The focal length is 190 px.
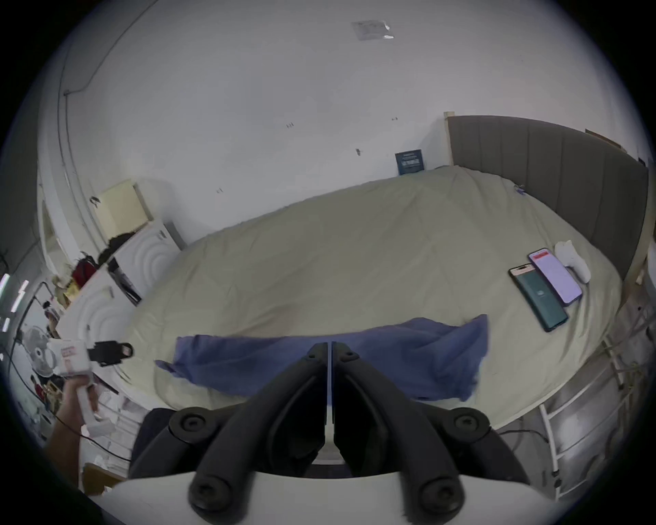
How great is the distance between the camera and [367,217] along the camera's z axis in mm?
672

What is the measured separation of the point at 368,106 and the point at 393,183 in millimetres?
517

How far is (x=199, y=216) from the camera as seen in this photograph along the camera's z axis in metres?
1.316

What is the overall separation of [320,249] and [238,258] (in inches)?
14.69

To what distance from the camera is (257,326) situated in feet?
1.366

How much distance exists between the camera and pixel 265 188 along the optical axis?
1.189 metres

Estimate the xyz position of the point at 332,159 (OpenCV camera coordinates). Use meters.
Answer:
(0.027, -0.633, 1.078)

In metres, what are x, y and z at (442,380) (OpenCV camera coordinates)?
(0.157, 0.161, 0.203)

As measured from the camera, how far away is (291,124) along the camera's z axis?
954 millimetres

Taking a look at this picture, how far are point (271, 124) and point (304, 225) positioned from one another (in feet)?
2.436

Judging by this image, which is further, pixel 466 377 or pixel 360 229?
pixel 360 229

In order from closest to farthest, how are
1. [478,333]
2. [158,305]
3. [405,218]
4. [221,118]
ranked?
1. [478,333]
2. [405,218]
3. [158,305]
4. [221,118]

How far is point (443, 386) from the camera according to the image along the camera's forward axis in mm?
199

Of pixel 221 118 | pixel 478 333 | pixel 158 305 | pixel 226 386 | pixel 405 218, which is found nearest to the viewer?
pixel 478 333

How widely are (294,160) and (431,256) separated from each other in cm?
101.6

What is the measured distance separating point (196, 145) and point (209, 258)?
0.874 metres

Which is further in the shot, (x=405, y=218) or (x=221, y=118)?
(x=221, y=118)

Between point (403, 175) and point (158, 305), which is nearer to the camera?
point (158, 305)

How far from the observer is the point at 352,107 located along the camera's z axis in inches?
34.91

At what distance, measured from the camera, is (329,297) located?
16.75 inches

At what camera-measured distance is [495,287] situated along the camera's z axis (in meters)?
0.291

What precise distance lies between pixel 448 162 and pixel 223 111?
1504 mm

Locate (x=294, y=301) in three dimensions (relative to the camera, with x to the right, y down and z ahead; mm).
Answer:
(-80, 91, 449)
